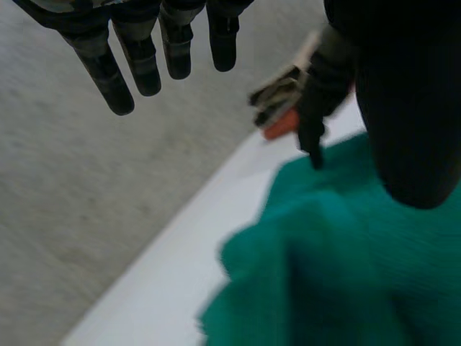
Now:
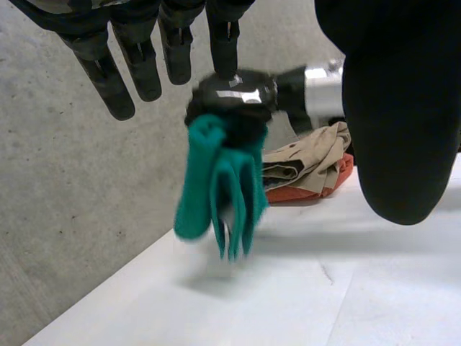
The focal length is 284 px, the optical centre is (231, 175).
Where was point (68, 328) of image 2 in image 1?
[109, 302]
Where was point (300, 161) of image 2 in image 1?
[296, 70]
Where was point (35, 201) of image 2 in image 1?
[50, 193]
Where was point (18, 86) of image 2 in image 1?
[1, 88]
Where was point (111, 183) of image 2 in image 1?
[121, 161]
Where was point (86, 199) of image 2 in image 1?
[100, 181]
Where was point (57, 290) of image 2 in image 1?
[95, 271]
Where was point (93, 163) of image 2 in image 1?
[97, 145]
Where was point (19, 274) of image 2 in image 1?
[55, 262]
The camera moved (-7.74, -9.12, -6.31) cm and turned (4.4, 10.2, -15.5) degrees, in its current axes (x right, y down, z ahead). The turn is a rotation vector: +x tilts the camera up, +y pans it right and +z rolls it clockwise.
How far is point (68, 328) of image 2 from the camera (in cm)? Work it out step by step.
In image 1: (109, 302)
Lens distortion: small
With the camera's turn undone = (109, 302) rotated by (-4.4, -10.2, 15.5) degrees = (-1, 294)
Disparity in x = -1 - 68 = -69 px
Pixels from centre = -1 - 231 = -232 px
Depth = (focal length * move right - pixels from centre * move ahead) / disparity = (284 * (-7.74) - (-232) * (-6.31)) / (-69) = (-2198.16 - 1463.92) / (-69) = -3662.08 / (-69) = 53.1 cm
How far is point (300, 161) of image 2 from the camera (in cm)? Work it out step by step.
In image 1: (296, 70)
Lens distortion: small
With the camera's turn undone = (296, 70) rotated by (-4.4, -10.2, 15.5) degrees = (265, 110)
Disparity in y = 110 - 161 = -51 px
Pixels from centre = 110 - 175 = -65 px
Depth = (focal length * move down - pixels from centre * move ahead) / disparity = (284 * (-9.12) - (-65) * (-6.31)) / (-51) = (-2590.08 - 410.15) / (-51) = -3000.23 / (-51) = 58.8 cm
